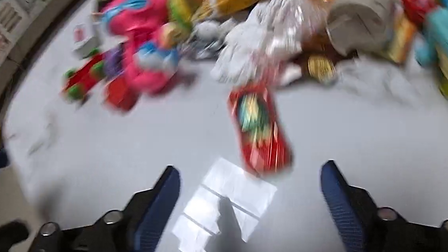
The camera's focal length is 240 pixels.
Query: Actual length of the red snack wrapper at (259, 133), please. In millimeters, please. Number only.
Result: 68
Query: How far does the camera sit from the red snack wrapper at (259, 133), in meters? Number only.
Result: 0.160
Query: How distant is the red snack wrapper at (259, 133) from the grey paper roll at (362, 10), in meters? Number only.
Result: 0.113
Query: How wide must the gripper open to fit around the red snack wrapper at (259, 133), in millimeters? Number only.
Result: 29
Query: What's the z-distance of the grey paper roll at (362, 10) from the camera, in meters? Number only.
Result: 0.150
